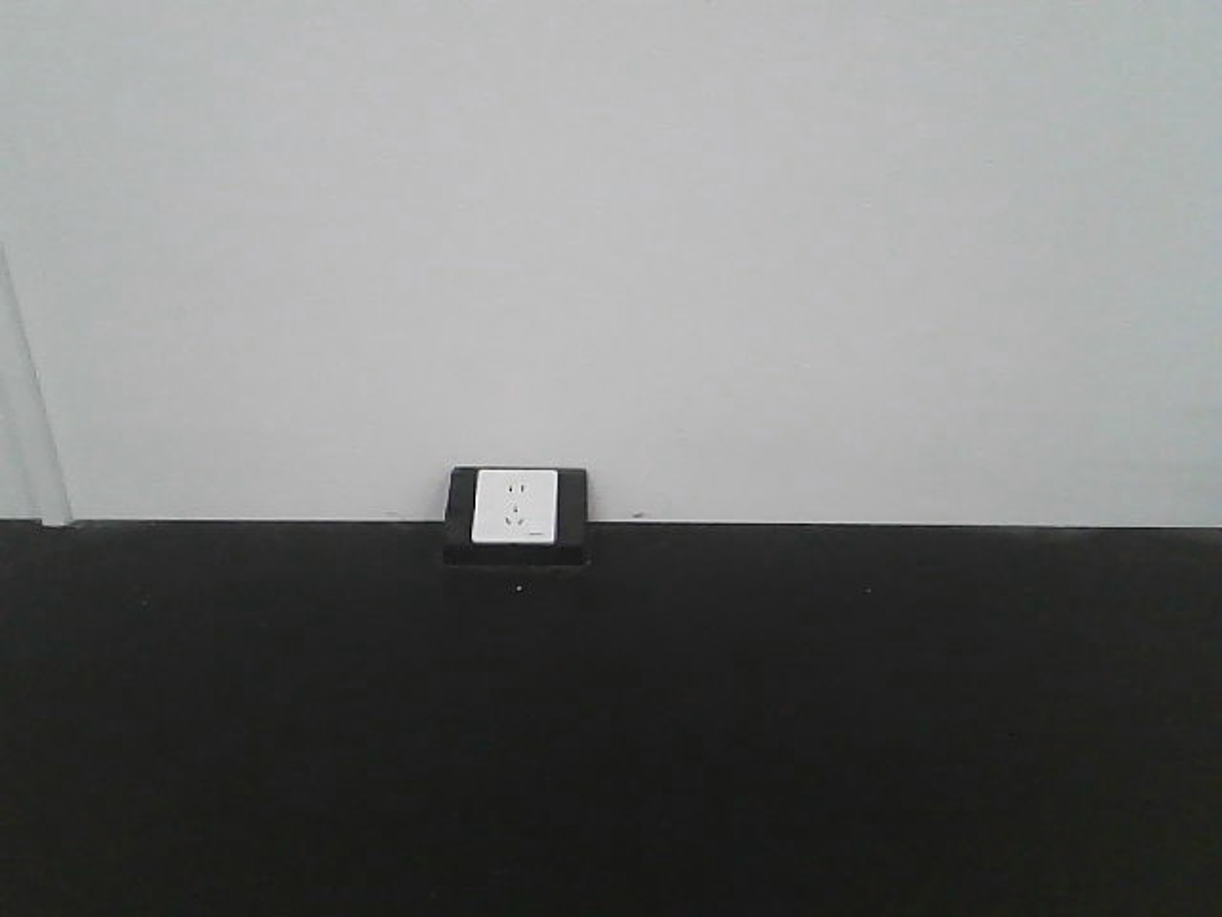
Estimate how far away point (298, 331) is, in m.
0.962
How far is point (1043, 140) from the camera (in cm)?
88.1
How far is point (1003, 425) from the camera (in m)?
1.010
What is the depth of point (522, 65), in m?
0.855
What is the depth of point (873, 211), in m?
0.909
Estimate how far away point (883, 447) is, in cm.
101.2
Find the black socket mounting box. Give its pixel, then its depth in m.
(493, 516), 0.970 m
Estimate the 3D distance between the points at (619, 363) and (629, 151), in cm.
21.2
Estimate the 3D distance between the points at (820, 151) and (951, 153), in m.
0.126
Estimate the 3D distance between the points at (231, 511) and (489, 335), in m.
0.362
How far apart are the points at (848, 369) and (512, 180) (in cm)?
38.8
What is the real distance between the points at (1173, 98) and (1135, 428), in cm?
33.4
